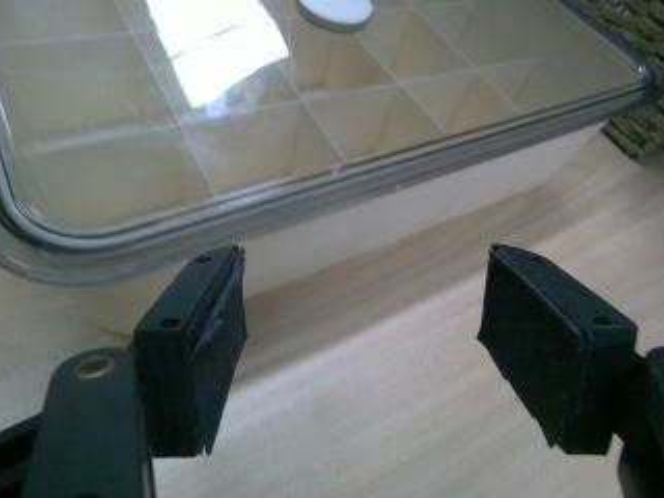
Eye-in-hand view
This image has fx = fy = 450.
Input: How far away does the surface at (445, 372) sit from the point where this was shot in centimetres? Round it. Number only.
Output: 20
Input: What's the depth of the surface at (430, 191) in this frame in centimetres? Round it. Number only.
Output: 20
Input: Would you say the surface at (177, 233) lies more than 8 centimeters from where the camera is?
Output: Yes
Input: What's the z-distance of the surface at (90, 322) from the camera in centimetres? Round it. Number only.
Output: 18
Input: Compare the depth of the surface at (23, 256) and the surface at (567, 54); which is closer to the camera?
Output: surface at (23, 256)
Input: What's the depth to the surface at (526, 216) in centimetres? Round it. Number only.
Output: 27
